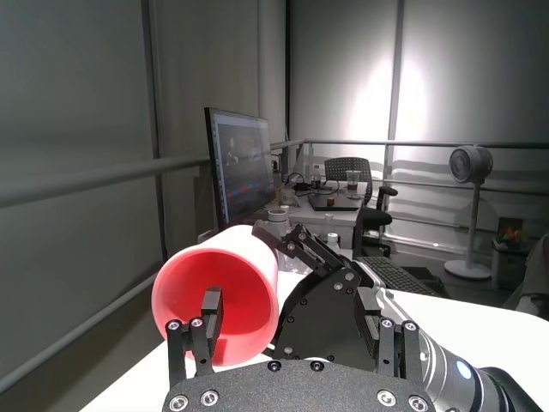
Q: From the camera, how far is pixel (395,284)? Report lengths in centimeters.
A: About 111 centimeters from the camera.
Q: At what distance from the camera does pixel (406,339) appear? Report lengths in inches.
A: It's about 5 inches away.
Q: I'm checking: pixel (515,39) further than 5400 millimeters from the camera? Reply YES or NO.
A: NO
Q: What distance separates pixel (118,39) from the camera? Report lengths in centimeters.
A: I'd say 105 centimeters.
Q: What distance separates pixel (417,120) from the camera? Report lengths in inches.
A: Depth: 107 inches.
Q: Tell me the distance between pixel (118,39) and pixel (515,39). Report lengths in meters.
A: 2.61 meters
